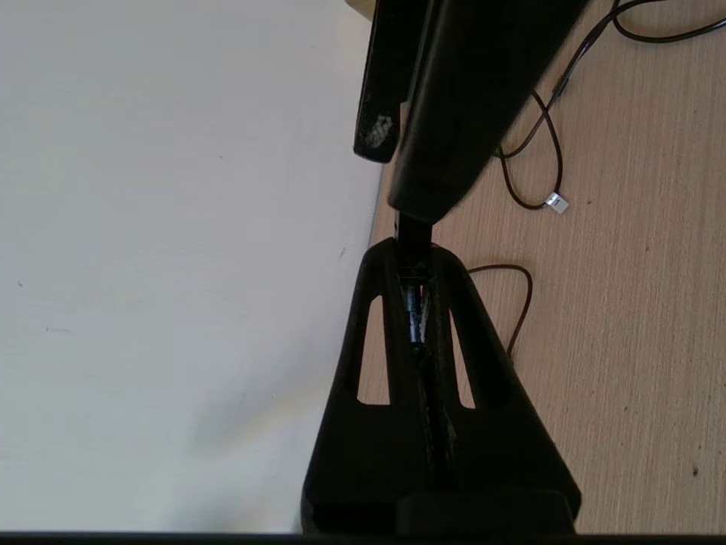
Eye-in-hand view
| real distance the spot at (63,512) to the spot at (510,200) (cm) | 44 |
| the spot at (720,71) to the spot at (217,222) dist (cm) | 41 |
| the spot at (720,71) z distance from camera (cm) | 35 |
| the spot at (61,21) / the spot at (274,353) distance (cm) | 32 |
| camera-to-spot at (61,21) distance (cm) | 36 |
| closer to camera (the spot at (662,178) vs the spot at (274,353)) | spot at (662,178) |
| larger camera distance the spot at (510,200) or the spot at (63,512) | spot at (510,200) |
| depth at the spot at (217,222) (cm) | 44 |
